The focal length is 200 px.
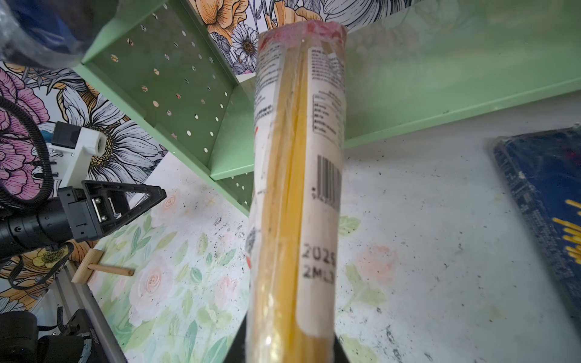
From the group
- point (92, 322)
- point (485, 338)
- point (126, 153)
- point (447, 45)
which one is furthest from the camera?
point (126, 153)

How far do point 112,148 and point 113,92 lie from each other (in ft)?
1.80

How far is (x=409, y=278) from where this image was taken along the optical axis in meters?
0.23

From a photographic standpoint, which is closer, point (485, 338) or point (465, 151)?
point (485, 338)

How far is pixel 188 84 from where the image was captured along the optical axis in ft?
0.87

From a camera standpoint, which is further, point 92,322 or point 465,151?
point 92,322

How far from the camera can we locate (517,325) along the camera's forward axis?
176 mm

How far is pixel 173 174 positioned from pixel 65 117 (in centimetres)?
27.6

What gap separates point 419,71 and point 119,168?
0.75 meters

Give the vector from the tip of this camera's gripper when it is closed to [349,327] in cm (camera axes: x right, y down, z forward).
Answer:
(7.3, 9.0, 13.3)

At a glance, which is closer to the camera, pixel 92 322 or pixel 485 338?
pixel 485 338

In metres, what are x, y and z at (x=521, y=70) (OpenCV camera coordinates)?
(0.183, -0.089, 0.158)

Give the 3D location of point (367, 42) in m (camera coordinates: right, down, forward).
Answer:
(0.106, -0.179, 0.261)

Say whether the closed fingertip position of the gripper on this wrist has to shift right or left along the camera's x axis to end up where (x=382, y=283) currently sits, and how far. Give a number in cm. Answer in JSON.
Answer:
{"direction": "right", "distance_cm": 11.3}

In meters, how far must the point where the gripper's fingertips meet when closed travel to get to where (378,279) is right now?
0.19

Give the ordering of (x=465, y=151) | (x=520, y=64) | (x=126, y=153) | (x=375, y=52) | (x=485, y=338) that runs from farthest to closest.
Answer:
(x=126, y=153) → (x=465, y=151) → (x=375, y=52) → (x=485, y=338) → (x=520, y=64)

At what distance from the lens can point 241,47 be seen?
26.02 inches

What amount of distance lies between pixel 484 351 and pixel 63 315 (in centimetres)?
73.1

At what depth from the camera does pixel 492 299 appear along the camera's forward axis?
0.19 metres

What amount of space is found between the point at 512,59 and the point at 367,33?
0.16 meters

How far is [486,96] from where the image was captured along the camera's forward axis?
159 millimetres

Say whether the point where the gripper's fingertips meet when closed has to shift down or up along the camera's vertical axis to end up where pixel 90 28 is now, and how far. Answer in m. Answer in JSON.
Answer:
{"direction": "up", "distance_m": 0.117}

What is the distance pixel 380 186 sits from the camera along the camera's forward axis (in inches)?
11.47

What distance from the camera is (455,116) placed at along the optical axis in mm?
166

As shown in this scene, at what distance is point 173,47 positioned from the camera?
25.4 centimetres

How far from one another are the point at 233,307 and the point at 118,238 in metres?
0.41

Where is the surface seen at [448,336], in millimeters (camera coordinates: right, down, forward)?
(154, 127, 190)
